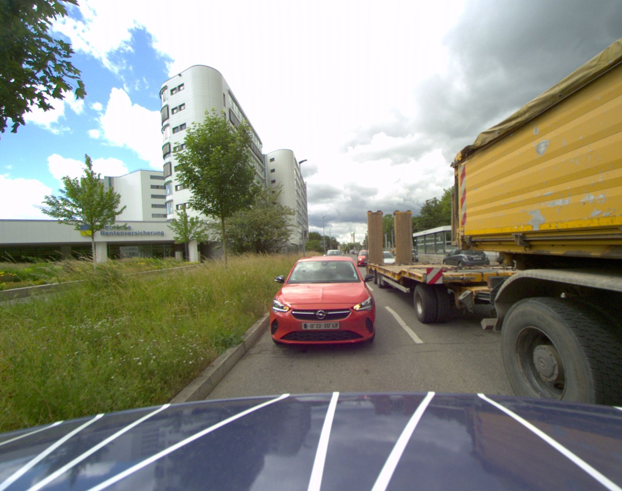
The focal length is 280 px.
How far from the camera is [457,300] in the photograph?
16.8 ft

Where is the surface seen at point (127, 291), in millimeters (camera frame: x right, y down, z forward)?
(-3847, 985, 6392)

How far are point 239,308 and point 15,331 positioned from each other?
347cm

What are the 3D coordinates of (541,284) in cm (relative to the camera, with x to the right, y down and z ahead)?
(233, 39, 262)

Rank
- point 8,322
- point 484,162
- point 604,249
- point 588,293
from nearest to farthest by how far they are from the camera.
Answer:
point 604,249 < point 588,293 < point 484,162 < point 8,322

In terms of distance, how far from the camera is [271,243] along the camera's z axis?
19727 millimetres

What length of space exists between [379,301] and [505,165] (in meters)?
6.77

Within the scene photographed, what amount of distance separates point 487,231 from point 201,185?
10.2 meters

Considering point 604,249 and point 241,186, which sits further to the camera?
point 241,186

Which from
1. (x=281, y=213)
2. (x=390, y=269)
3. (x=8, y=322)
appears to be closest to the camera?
(x=8, y=322)

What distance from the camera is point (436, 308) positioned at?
5.22 meters

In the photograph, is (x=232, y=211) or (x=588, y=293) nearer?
(x=588, y=293)

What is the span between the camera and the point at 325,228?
186 ft

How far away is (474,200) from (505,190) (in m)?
0.56

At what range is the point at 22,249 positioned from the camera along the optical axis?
139 ft

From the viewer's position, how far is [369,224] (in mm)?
14151

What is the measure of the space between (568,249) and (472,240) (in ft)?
3.95

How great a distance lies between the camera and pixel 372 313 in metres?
4.34

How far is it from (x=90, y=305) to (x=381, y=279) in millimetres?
8066

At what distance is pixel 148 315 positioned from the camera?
5.58 metres

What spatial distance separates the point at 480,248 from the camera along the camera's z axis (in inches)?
114

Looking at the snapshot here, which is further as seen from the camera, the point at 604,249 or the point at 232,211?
the point at 232,211

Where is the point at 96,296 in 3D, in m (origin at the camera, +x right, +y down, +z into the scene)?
(-4.69, 1.13, 6.71)
